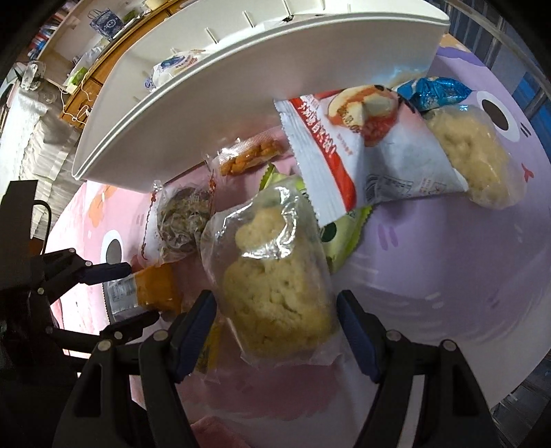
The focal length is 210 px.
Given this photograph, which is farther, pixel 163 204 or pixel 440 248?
pixel 163 204

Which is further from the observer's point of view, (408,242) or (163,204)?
(163,204)

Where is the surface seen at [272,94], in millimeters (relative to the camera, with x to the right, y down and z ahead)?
(-2, -85, 105)

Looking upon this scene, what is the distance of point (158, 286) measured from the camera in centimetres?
15.0

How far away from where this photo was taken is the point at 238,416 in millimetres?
132

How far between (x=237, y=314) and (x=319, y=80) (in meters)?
0.14

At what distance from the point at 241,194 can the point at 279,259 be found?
7.2 cm

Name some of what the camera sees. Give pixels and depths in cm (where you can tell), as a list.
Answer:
- clear bag (276, 293)
- green packet (341, 238): 11.3 cm
- dark round cake packet (183, 221): 12.9 cm
- red-and-white packet (320, 148): 8.6 cm

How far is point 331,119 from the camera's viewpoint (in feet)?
0.27

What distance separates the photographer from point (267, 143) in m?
0.14

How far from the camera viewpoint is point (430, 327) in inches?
4.07

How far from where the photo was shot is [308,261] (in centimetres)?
10.0

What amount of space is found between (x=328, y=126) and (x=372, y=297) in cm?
10.1

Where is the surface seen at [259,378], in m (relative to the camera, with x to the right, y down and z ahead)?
(-0.013, 0.106, 0.132)

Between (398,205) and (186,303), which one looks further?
(186,303)

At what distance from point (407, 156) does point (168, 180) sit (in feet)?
0.60

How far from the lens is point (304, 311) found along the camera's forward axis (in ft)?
0.33

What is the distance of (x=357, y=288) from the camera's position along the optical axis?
123 millimetres
